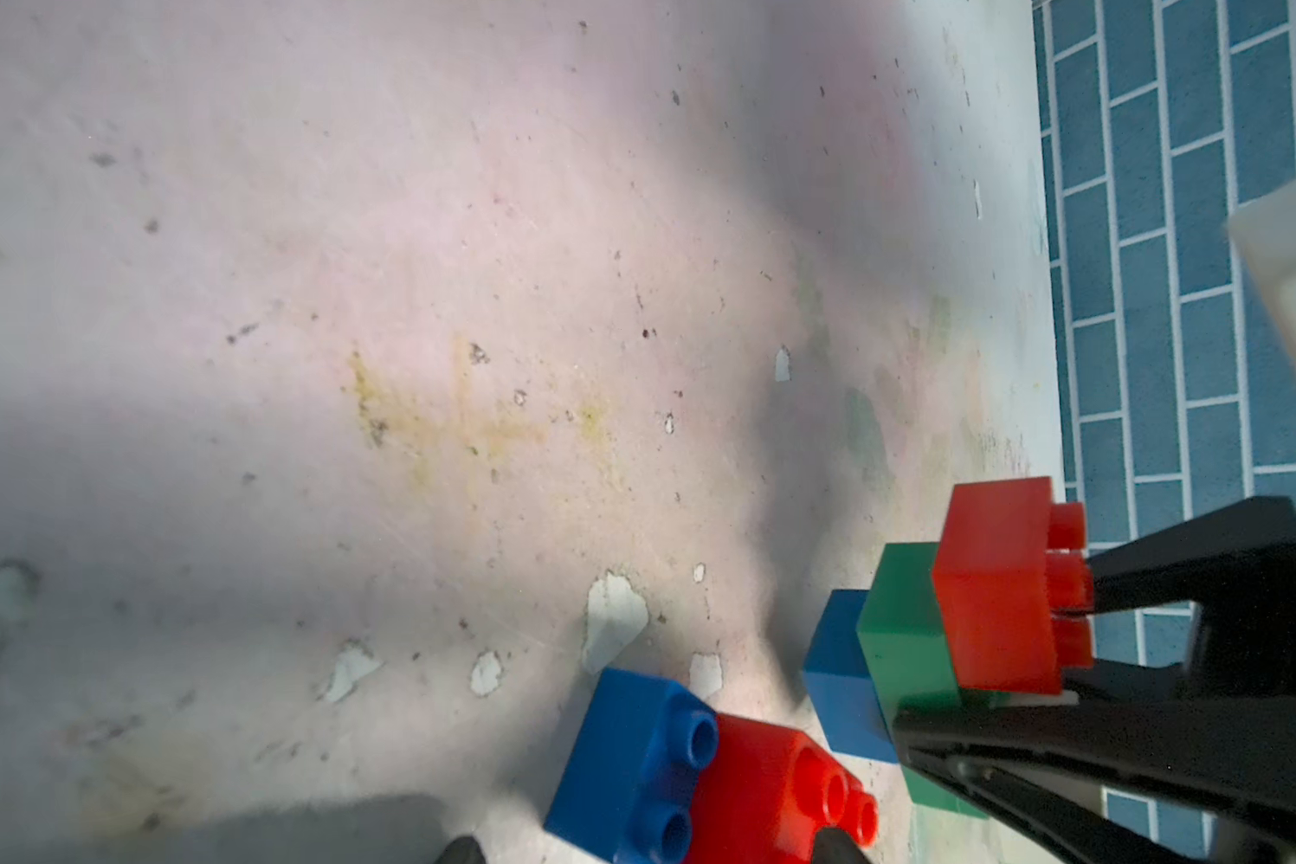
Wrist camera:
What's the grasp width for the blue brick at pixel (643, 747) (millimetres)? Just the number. 23
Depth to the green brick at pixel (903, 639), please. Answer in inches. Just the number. 5.3
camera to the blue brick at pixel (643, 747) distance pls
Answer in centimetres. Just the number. 10.2
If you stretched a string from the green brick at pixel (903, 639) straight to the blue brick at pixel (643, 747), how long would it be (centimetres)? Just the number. 6.8
